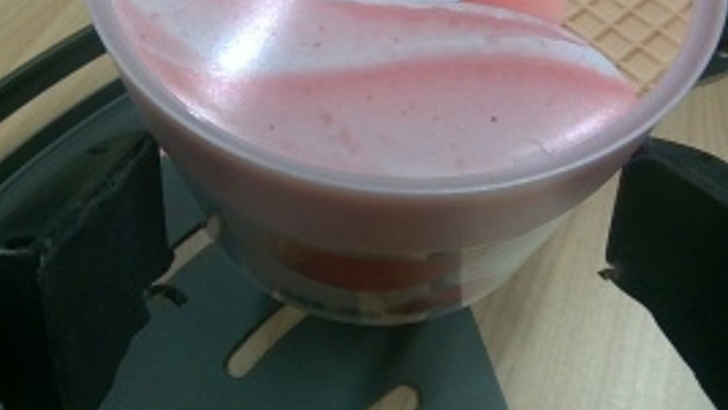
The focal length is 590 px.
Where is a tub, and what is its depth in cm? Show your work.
Pixel: (397, 52)
Edge pixels: (123, 73), (699, 73)
Size in pixels = 699 − 123 = 576 px
Actual size ≈ 6.6 cm
Distance from the camera = focal length × actual size / size in pixels = 590 × 6.6 / 576 = 6.8 cm
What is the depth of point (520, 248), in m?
0.090
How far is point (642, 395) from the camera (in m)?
0.164
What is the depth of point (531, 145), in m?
0.063
